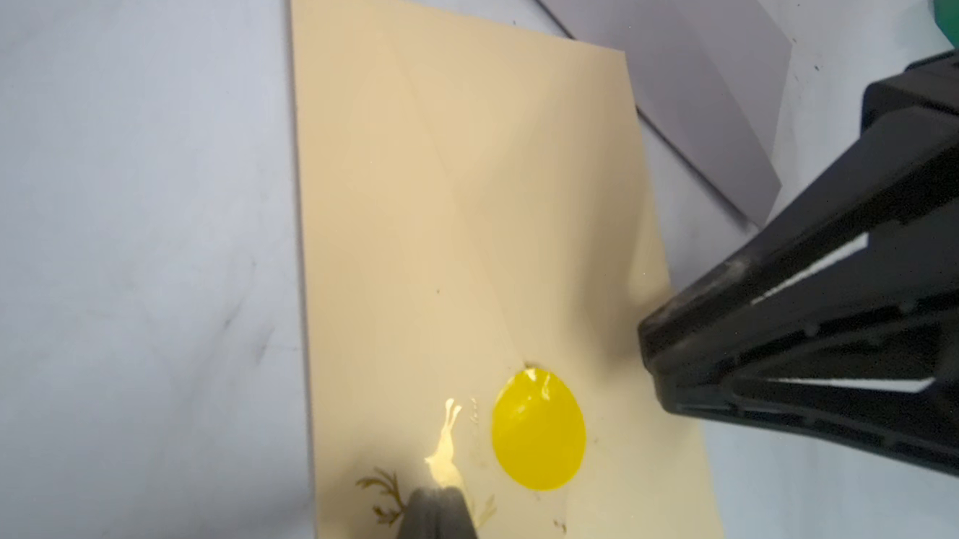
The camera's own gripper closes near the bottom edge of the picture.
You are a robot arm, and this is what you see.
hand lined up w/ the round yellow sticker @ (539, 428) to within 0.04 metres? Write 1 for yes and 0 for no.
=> 1
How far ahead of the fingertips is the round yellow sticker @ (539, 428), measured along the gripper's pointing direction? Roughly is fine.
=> around 2 centimetres
